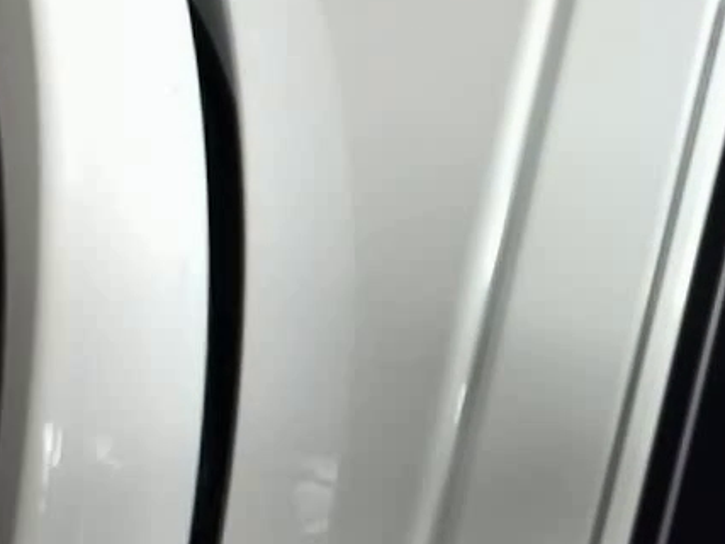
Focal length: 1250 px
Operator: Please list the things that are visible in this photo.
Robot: Pale panels, a curved white band, a dark curved gap and slanted ridges are visible.
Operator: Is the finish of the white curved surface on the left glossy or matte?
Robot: Glossy
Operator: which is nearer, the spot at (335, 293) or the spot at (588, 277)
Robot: The spot at (588, 277) is closest.
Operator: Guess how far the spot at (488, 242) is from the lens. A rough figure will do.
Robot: Close to 26 cm.
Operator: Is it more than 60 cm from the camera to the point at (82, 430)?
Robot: No
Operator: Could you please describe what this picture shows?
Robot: The picture shows a close-up of a white and light grey object with a curved section on the left, slanted ridges towards the right and a dark area at the right edge.
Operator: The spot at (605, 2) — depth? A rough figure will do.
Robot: The spot at (605, 2) sits about 25 cm away.
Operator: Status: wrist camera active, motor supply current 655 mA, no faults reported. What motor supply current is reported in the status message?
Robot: 655 mA
